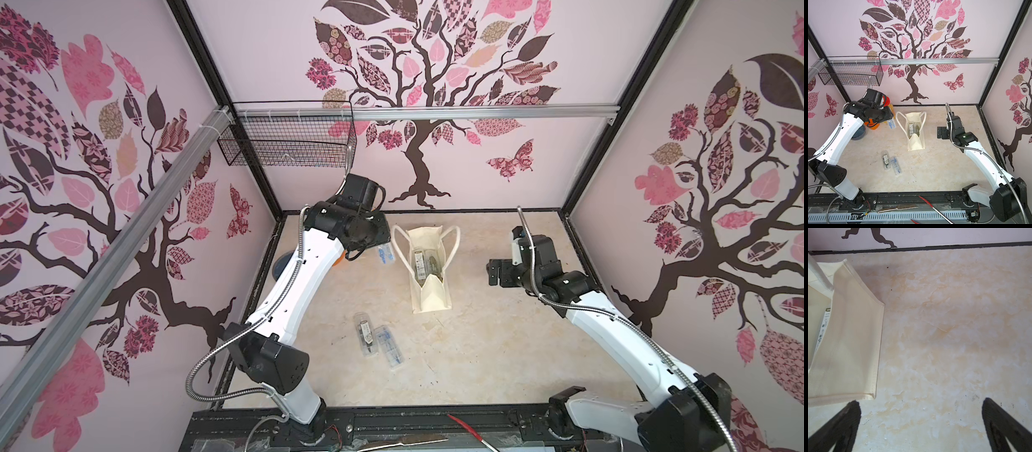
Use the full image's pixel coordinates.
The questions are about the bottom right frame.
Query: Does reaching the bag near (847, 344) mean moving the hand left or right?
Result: Left, I think.
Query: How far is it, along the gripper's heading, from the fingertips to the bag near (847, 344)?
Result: Something like 13.4 cm.
